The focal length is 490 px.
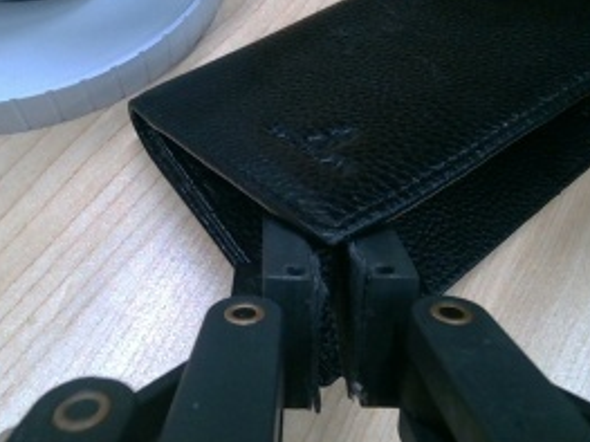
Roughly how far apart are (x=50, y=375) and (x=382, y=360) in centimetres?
8.8

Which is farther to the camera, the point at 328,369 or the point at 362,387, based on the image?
the point at 328,369

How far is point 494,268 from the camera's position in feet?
0.499

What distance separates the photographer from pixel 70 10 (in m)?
0.150

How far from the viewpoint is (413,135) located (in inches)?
3.73

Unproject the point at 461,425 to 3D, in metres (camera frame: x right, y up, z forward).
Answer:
(0.019, -0.023, 0.057)

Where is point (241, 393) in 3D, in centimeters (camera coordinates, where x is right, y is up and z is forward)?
(-0.6, -2.0, 5.6)

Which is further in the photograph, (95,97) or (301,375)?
(95,97)

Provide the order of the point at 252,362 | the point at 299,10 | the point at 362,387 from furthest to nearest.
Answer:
1. the point at 299,10
2. the point at 362,387
3. the point at 252,362

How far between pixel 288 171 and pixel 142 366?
6.9cm

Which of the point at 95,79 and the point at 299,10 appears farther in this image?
the point at 299,10

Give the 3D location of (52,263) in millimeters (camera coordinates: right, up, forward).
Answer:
(-67, -12, 130)

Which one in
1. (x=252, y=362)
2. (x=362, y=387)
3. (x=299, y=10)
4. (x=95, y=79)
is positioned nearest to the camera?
(x=252, y=362)

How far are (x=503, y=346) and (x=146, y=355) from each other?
0.301 feet

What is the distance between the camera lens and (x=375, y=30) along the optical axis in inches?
5.15

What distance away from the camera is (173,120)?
10.9cm

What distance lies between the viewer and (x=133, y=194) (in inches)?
5.61

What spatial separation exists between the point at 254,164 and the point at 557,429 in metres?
0.063

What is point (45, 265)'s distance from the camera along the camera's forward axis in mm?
130

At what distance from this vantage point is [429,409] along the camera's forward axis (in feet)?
0.229

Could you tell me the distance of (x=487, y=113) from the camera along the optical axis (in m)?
0.097

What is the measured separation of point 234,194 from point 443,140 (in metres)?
0.054

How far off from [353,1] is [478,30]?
44mm
